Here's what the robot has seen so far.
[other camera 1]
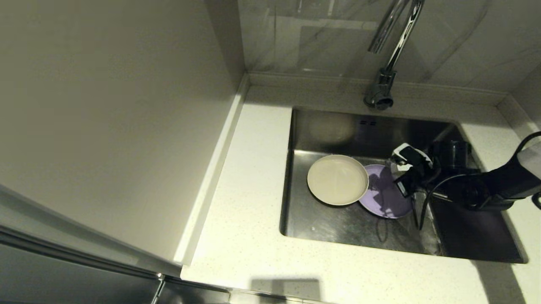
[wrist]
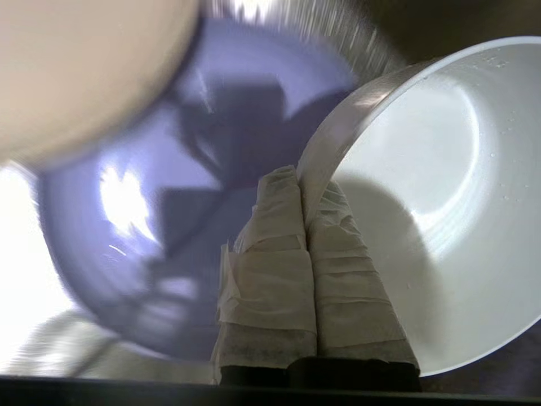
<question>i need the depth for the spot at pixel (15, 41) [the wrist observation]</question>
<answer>approximately 19.3cm</answer>
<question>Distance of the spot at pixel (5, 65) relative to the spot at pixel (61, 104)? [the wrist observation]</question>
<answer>approximately 3.6cm</answer>
